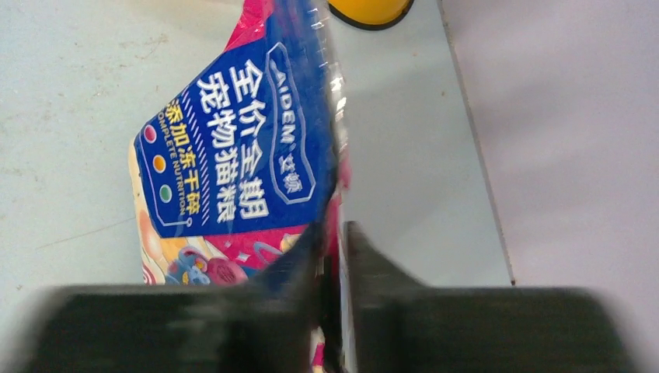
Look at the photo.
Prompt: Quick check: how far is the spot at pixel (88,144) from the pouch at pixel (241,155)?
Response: around 25.1 centimeters

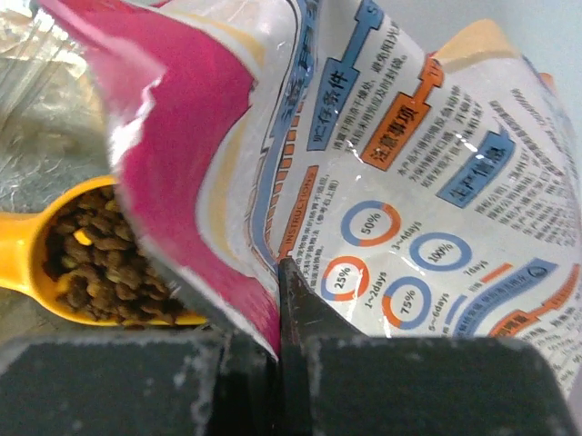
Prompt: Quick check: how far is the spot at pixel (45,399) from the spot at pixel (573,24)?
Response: around 48.7 centimeters

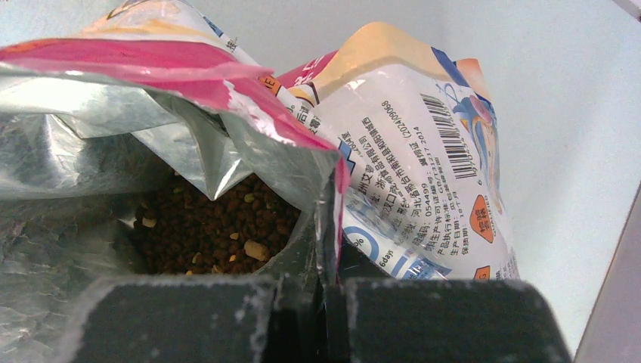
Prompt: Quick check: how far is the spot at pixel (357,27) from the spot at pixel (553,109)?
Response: around 23.3 centimeters

